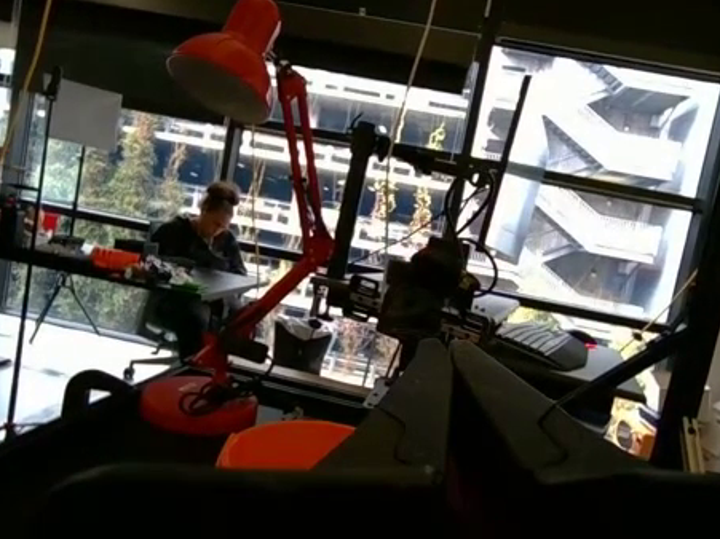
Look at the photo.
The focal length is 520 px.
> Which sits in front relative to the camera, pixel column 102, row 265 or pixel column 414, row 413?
pixel column 414, row 413
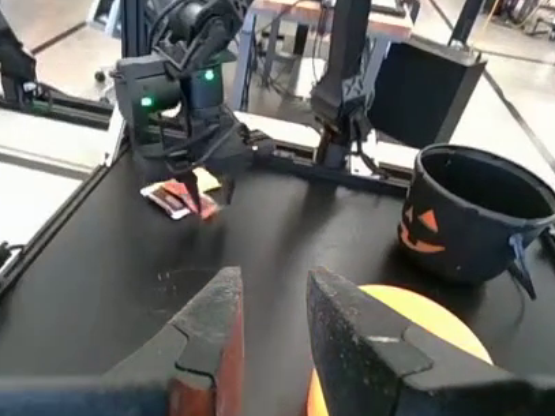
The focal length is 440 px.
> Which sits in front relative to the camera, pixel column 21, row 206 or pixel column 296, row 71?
pixel column 21, row 206
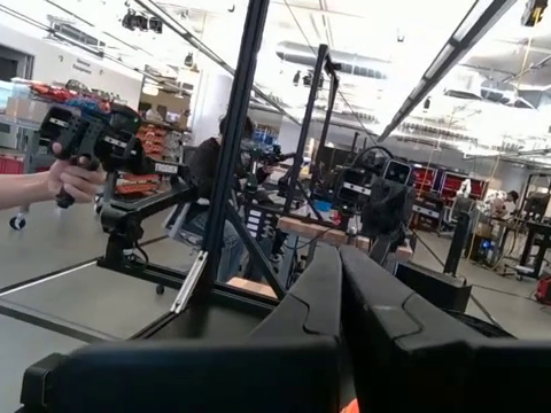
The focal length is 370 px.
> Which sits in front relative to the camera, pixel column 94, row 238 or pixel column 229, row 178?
pixel column 229, row 178
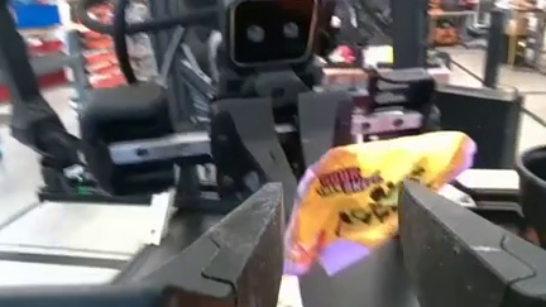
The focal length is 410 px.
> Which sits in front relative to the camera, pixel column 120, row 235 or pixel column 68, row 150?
pixel column 68, row 150
